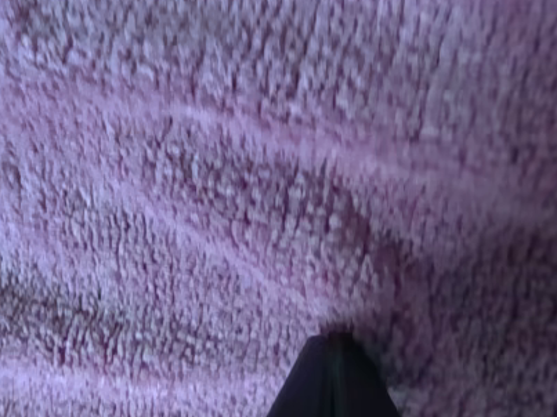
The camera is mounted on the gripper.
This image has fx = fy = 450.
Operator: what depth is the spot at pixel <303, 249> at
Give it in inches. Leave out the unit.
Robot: 3.6
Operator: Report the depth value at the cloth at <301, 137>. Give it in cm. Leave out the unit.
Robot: 8.5
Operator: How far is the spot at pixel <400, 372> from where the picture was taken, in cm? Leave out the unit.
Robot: 9.1
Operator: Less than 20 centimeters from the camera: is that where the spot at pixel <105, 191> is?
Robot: Yes.
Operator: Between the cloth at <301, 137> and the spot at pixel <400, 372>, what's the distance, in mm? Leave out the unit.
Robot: 52
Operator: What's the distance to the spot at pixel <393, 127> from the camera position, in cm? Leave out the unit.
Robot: 7.9
